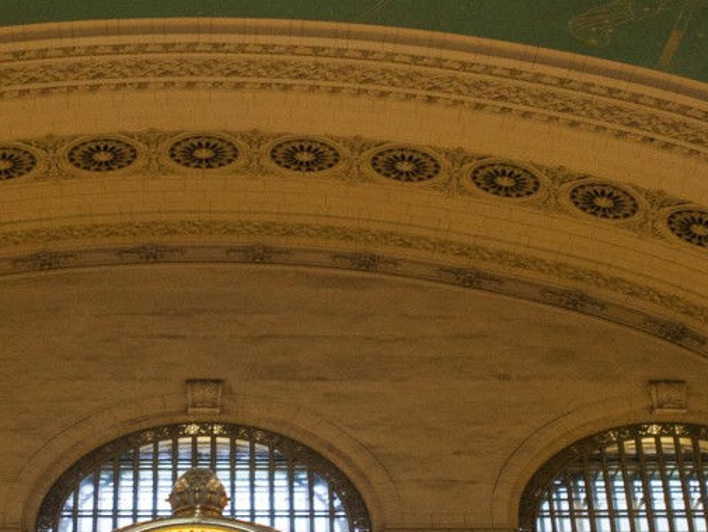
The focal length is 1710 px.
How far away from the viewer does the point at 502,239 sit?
1755 centimetres

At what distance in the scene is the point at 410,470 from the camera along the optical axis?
1649cm

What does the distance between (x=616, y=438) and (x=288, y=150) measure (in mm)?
4414

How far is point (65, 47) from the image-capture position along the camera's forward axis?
15.0 meters

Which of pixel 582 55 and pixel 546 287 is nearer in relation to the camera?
pixel 582 55

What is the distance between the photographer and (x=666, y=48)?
14.8m

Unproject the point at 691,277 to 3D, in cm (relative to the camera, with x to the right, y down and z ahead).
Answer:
(336, 13, 1732)

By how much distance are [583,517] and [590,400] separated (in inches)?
49.9

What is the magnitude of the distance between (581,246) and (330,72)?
3530 mm

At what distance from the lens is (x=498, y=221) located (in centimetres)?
1737

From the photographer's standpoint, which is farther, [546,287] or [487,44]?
[546,287]

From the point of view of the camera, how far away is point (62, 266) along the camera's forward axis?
17712 millimetres

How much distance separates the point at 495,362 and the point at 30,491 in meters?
4.88

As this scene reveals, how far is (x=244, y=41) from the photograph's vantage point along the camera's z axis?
15.1m

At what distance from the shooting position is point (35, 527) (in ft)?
52.1

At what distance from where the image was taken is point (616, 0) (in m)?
14.4

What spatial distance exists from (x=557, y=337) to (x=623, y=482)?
65.9 inches

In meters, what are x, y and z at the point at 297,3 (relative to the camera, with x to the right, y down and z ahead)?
(-0.49, -2.22, 14.73)

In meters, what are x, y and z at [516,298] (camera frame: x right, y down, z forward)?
(1.69, 0.35, 17.96)

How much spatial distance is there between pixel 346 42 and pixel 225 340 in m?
3.76
